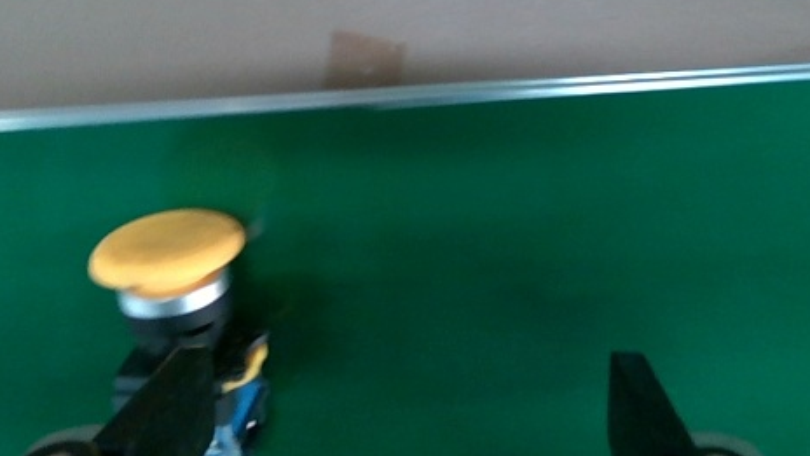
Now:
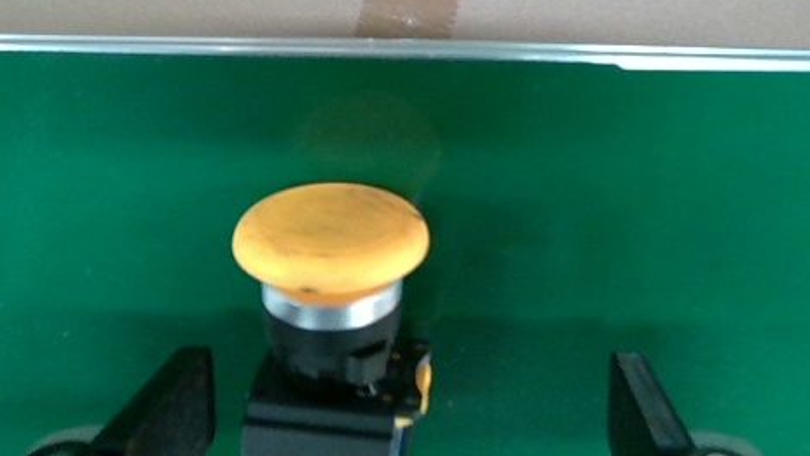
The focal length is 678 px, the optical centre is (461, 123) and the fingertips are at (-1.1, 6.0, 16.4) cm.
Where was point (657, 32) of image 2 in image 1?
[566, 63]
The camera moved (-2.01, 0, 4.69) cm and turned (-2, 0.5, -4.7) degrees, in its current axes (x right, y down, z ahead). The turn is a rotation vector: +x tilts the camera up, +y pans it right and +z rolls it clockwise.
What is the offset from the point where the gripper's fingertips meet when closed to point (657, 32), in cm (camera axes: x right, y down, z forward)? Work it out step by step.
In image 1: (566, 63)
Lens distortion: small
Without the rotation = (566, 63) rotated by (2, -0.5, 4.7) degrees = (566, 48)
Shift in x = 566 − 657 = -91 px
Pixels from centre = 566 − 461 = 105 px
Depth = (focal length × move right − pixels from centre × move ahead) / shift = (678 × (-2.01) − 105 × 4.69) / (-91) = (-1362.78 − 492.45) / (-91) = -1855.23 / (-91) = 20.4 cm
Right of the camera = (x − centre x) × depth / focal length = (657 − 461) × 20.4 / 678 = 5.9 cm
Down from the camera = (y − centre y) × depth / focal length = (32 − 123) × 20.4 / 678 = -2.7 cm
From the fingertips = (right, down, depth) − fingertips = (5.9, -2.7, 20.4) − (-1.1, 6.0, 16.4) = (7.0, -8.7, 4.0) cm
Would closing now pinch that exact spot? no
